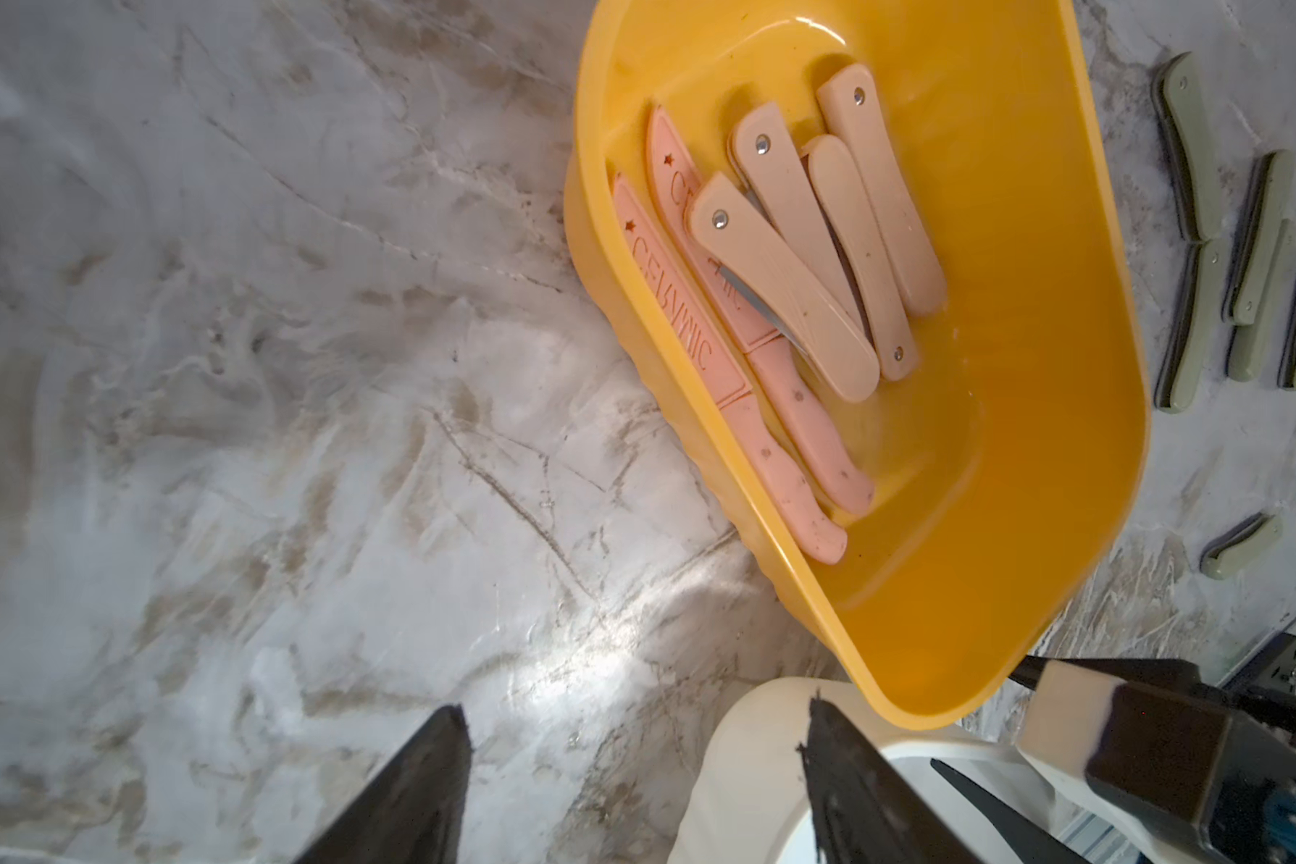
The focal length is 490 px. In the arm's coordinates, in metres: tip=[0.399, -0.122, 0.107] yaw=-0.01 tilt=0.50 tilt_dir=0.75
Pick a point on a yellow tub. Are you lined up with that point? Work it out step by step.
Yellow tub: pixel (1005, 490)
Spot straight below the gripper: (546, 565)
Error right in the picture ≈ 0.210 m
Error up in the picture ≈ 0.016 m
Picture right, in the arm's axes = (cos(yaw), sin(yaw)) = (cos(-0.01), sin(-0.01)) = (1.000, -0.010)
Picture up, in the arm's axes = (-sin(yaw), cos(yaw)) = (0.010, 1.000)
Move = error right × picture right + error up × picture up = 0.210 × (1.000, -0.010) + 0.016 × (0.010, 1.000) = (0.210, 0.014) m
New position = tip + move = (0.399, -0.122) + (0.210, 0.014) = (0.609, -0.108) m
Distance to move = √(0.210² + 0.014²) = 0.210 m
Lined up (within 0.02 m)? 0.210 ≥ 0.02, so no
